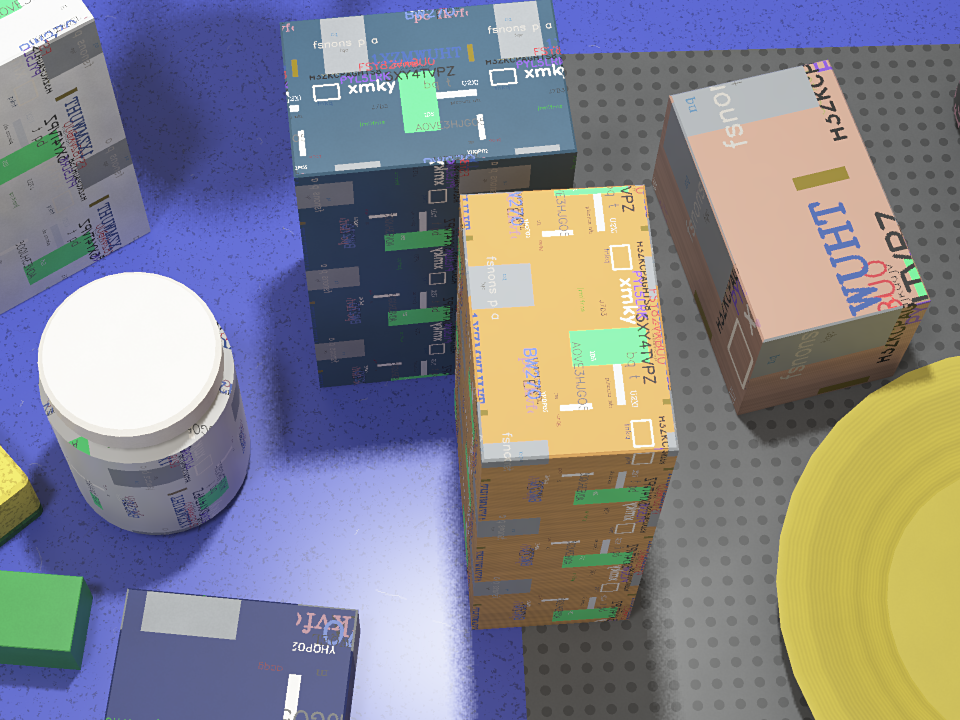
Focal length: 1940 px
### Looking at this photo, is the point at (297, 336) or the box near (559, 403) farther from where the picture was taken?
the point at (297, 336)

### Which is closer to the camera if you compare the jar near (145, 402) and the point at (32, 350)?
the jar near (145, 402)

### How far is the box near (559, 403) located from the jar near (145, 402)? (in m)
0.165 m

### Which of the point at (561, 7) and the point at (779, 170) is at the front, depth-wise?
the point at (779, 170)

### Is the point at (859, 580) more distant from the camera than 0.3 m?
yes

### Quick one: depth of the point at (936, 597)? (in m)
0.774 m

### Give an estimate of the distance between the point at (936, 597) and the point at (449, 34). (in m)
0.299 m

